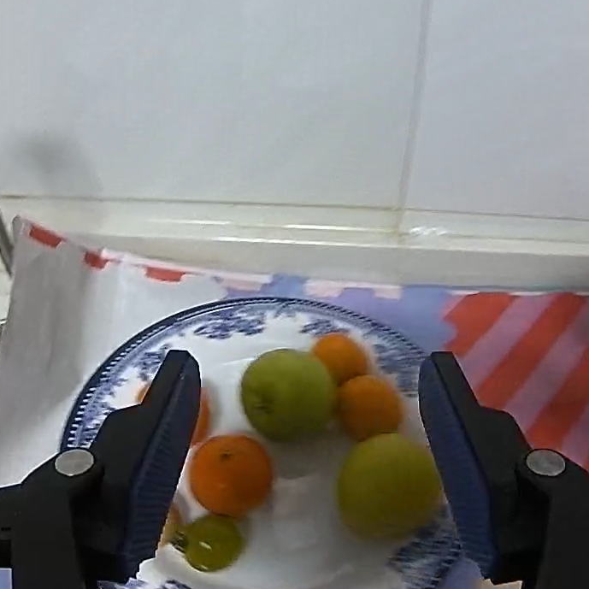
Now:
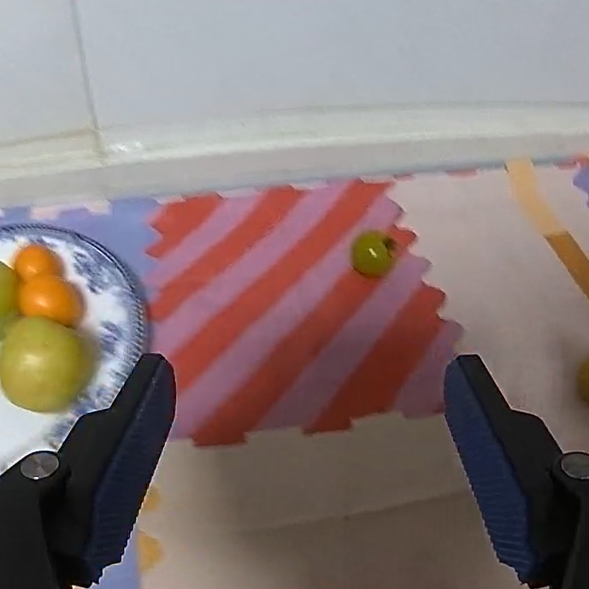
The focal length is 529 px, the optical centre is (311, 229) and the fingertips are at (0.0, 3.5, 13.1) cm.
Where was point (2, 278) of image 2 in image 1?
[317, 377]
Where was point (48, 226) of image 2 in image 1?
[333, 307]
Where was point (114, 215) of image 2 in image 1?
[405, 303]
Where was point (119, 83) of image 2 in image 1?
[442, 167]
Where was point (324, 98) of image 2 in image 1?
out of view
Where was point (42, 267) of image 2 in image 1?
[350, 364]
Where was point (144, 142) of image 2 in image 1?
[447, 230]
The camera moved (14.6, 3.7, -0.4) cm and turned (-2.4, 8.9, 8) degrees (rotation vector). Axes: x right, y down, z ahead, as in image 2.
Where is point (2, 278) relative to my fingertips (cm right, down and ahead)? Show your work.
Same point in image 1: (317, 377)
Lens distortion: too large to triangulate
Depth ≈ 25.4 cm
Right of the camera ≈ -17.0 cm
Down from the camera ≈ 2.7 cm
From the fingertips = (right, down, depth) - fingertips = (-17.0, 2.7, 25.4) - (0.0, 3.5, 13.1) = (-17.0, -0.8, 12.3) cm
Would the fingertips close on that exact spot? no
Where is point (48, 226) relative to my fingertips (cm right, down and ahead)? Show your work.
Same point in image 1: (333, 307)
Lens distortion: too large to triangulate
Depth ≈ 32.6 cm
Right of the camera ≈ -17.8 cm
Down from the camera ≈ -0.2 cm
From the fingertips = (right, down, depth) - fingertips = (-17.8, -0.2, 32.6) - (0.0, 3.5, 13.1) = (-17.8, -3.7, 19.5) cm
Would the fingertips close on that exact spot? no
